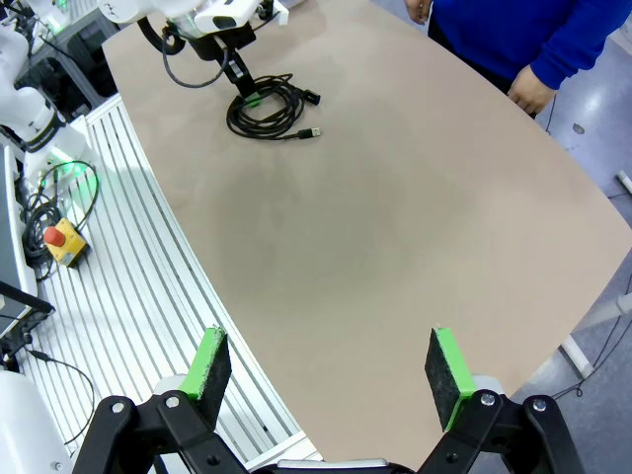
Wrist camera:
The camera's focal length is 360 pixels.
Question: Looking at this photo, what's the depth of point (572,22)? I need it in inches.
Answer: 17.2 inches

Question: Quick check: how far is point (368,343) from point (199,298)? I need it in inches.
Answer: 13.4 inches

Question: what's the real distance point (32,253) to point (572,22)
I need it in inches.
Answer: 49.7 inches

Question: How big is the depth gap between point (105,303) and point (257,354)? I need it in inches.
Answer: 8.1 inches

